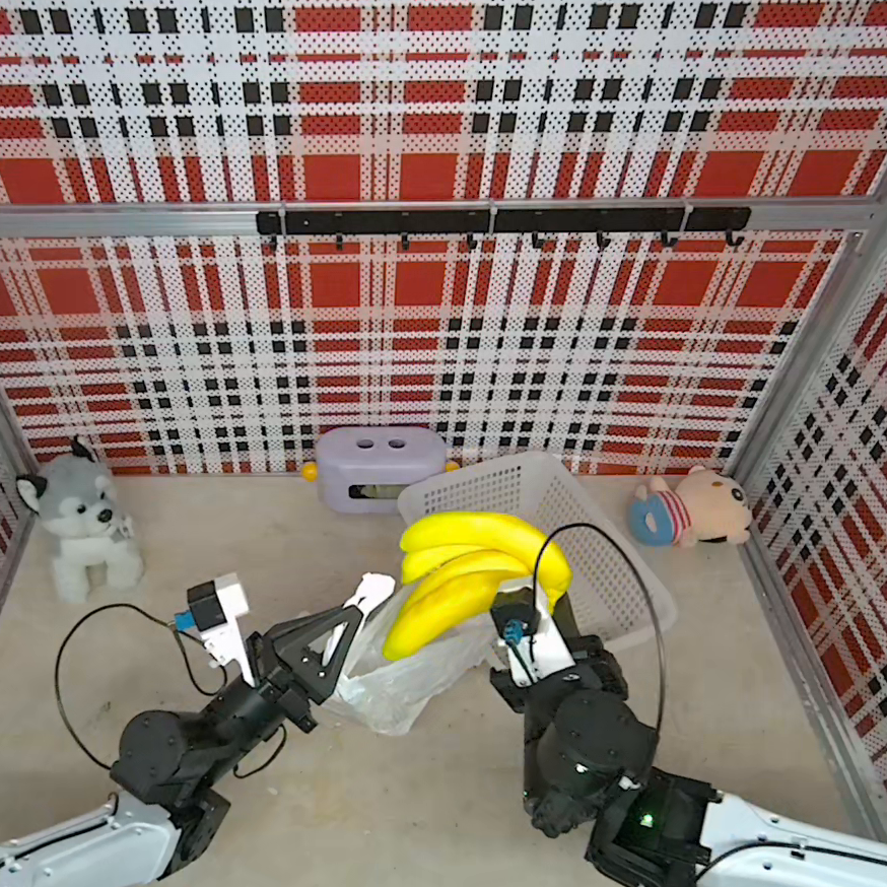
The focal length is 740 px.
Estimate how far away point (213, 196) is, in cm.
90.9
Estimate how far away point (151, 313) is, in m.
1.04
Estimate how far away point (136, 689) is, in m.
0.99
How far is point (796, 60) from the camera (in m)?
0.80
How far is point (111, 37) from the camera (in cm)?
77.4
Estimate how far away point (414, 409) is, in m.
1.21
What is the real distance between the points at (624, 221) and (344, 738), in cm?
72.8
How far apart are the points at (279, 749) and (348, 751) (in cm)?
26.9
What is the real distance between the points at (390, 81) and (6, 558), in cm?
88.2
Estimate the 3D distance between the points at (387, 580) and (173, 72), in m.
0.61
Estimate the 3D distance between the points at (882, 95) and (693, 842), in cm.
85.6
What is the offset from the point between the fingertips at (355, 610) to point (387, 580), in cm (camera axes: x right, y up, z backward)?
2.7, 2.7, 0.9
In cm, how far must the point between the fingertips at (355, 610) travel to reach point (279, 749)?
15.1
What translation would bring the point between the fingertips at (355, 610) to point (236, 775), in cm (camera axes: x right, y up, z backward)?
-11.1, -15.8, -4.1
